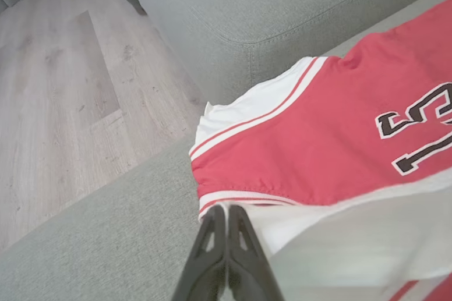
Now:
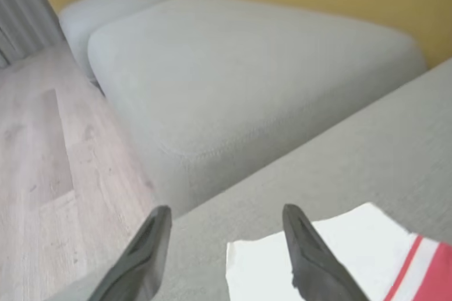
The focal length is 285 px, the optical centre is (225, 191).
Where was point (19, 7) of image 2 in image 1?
out of view
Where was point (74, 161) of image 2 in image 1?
[117, 81]
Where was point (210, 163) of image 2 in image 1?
[275, 49]
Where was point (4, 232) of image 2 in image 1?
[60, 148]
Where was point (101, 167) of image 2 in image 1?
[144, 85]
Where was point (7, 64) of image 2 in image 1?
out of view
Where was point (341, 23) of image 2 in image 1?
out of view
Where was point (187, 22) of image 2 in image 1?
out of view
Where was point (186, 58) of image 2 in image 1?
out of view
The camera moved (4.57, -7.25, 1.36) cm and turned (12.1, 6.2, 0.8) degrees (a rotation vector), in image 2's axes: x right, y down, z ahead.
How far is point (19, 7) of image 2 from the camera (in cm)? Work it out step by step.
Same point in image 1: out of view, so can't triangulate
Depth by eye ≈ 250.5 cm
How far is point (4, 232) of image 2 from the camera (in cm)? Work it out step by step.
Same point in image 1: (60, 148)
Lens distortion: too large to triangulate
Depth by eye ≈ 93.3 cm
